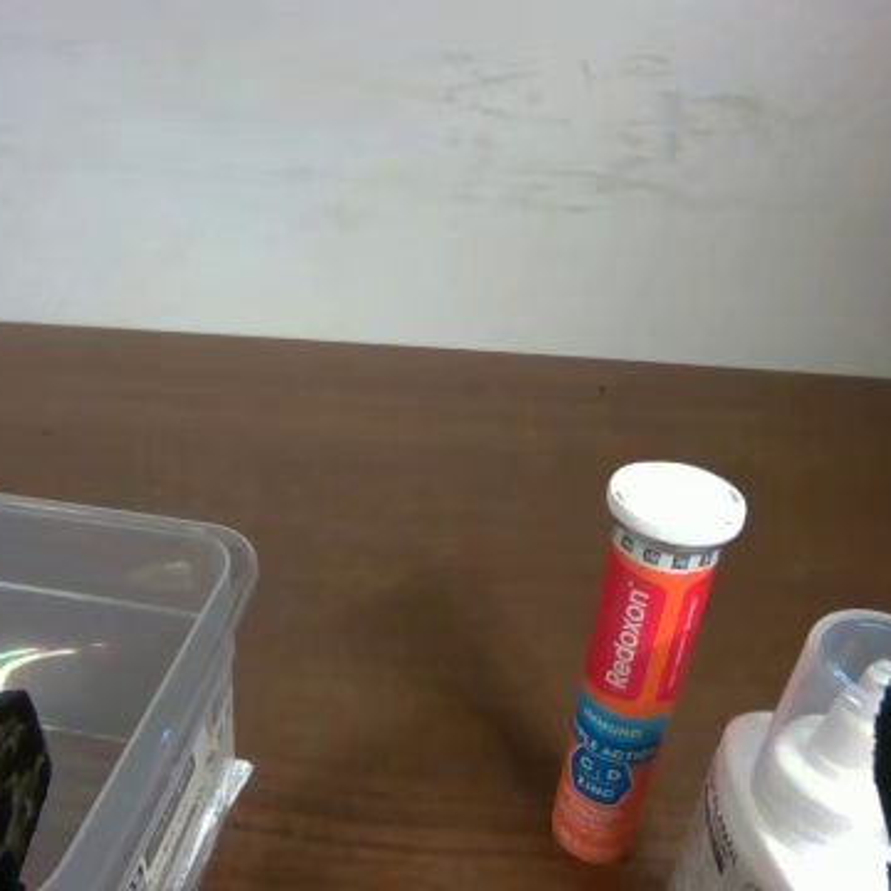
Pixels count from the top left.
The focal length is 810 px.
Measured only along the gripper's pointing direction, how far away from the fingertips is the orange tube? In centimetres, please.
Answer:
9.8 cm
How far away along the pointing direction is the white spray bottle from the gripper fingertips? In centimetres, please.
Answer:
4.8 cm
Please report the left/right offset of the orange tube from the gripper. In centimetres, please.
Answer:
Right by 5.5 cm
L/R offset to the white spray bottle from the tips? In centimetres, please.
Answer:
Right by 7.7 cm
